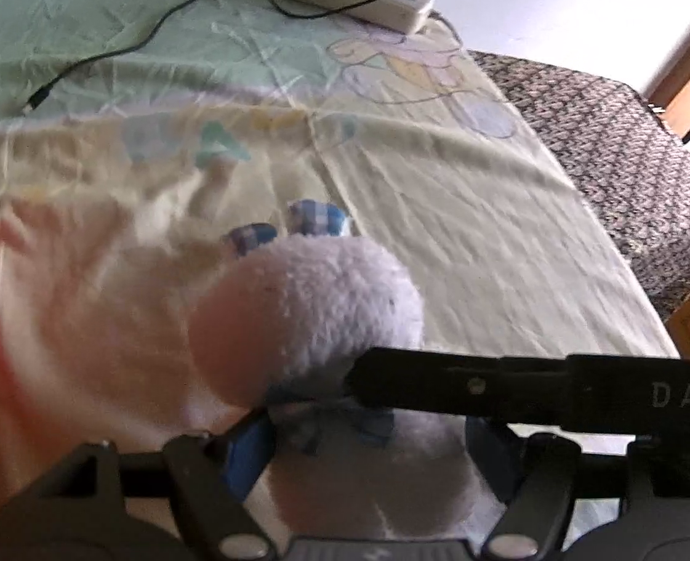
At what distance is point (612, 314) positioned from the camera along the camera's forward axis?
0.279 meters

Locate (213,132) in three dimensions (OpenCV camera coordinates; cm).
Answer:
(-8.6, -9.7, 27.9)

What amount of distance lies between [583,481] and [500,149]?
0.309 metres

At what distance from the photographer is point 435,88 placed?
37.2 cm

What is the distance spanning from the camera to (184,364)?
0.644 ft

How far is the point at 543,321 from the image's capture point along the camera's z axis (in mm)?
260

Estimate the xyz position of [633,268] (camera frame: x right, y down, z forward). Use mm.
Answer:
(435, -23, 591)

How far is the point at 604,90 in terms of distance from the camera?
0.832 metres

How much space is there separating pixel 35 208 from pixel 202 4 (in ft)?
0.908

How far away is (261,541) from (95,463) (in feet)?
0.150

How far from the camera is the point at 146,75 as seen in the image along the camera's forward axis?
0.974 ft

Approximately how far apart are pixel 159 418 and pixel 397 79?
32.3 centimetres

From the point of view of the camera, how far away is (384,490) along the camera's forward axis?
0.369 feet

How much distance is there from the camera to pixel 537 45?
0.747 metres

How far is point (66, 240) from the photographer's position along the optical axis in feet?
0.694

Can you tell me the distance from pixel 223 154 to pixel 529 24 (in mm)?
707

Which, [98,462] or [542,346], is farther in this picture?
[542,346]

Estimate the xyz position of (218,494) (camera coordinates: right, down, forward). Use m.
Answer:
(-0.023, 0.038, 0.073)

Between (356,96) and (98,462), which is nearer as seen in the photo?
(98,462)

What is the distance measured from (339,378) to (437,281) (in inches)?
6.04

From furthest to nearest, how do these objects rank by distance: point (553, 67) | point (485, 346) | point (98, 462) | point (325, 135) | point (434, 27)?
point (553, 67) → point (434, 27) → point (325, 135) → point (485, 346) → point (98, 462)

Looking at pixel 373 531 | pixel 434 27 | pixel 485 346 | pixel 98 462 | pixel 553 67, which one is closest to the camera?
pixel 98 462
